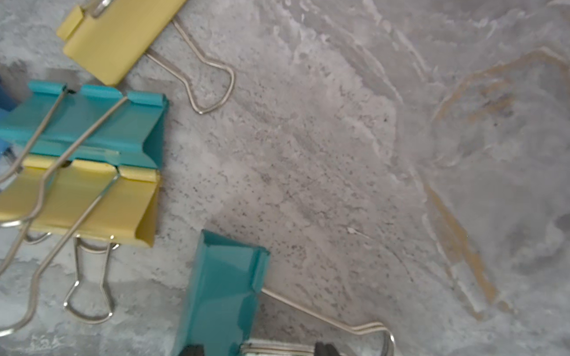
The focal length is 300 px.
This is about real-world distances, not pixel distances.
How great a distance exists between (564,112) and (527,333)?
78 millimetres

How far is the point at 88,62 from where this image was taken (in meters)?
0.099

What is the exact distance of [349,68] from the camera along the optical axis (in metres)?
0.115

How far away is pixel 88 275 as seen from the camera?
0.361 ft

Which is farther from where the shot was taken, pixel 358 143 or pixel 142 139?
pixel 358 143

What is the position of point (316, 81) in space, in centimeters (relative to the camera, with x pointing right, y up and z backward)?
(1.1, 3.4, -11.4)

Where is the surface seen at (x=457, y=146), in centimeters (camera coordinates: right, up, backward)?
(6.4, 1.1, -11.6)

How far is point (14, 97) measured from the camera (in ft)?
0.359

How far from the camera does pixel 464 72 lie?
0.116m

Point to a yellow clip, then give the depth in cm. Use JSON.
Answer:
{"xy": [75, 201], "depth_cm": 9.4}

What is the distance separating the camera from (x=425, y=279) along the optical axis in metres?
0.116

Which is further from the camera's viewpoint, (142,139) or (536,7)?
(536,7)

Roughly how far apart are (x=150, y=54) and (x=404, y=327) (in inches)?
5.47

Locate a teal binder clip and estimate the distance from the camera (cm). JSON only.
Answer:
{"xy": [226, 297], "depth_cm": 9.5}

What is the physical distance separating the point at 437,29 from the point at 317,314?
107 millimetres

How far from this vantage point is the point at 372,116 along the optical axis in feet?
0.377

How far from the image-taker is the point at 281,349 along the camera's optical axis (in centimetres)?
11.3

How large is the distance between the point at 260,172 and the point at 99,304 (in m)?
0.081
